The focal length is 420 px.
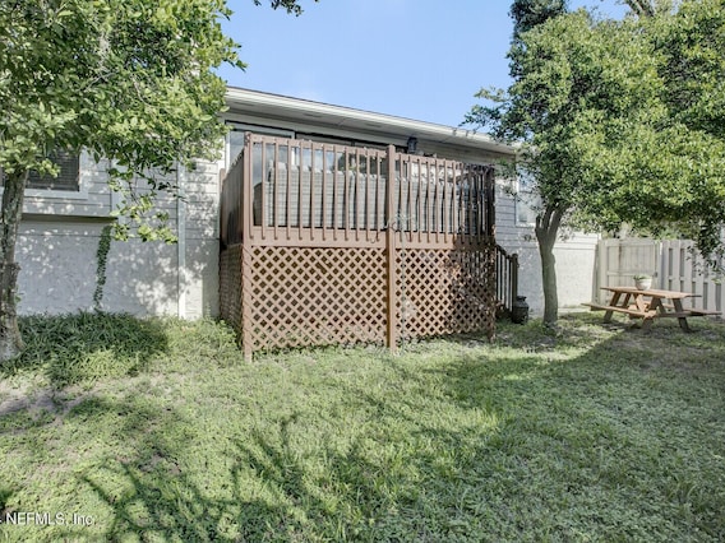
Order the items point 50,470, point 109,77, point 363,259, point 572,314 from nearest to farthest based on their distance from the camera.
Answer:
point 50,470
point 109,77
point 363,259
point 572,314

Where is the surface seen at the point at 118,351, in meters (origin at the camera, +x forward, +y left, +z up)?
(4.55, 2.64, -0.86)

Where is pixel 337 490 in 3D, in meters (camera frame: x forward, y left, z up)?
(2.39, 0.14, -1.25)

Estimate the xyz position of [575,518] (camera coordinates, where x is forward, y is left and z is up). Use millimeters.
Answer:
(2184, -1109, -1288)

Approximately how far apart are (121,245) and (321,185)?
3209 mm

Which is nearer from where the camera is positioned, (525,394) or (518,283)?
(525,394)

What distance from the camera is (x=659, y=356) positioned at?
18.2 ft

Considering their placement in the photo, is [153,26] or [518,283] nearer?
[153,26]

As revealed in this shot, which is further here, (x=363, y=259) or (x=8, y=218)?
(x=363, y=259)

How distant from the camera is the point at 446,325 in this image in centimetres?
614

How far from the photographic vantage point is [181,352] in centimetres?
493

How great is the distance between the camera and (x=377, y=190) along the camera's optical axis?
558cm

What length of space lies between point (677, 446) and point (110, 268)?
689 centimetres

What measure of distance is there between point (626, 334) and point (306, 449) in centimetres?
622

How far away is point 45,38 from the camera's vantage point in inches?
116

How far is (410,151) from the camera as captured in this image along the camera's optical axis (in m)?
8.04

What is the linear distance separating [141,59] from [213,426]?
11.1 ft

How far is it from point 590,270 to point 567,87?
6288mm

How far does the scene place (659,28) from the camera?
5989 millimetres

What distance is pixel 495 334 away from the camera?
22.5 ft

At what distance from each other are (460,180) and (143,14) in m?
4.35

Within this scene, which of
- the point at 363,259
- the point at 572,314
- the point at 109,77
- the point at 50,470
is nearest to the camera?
the point at 50,470

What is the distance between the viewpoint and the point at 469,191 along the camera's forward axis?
20.6 feet
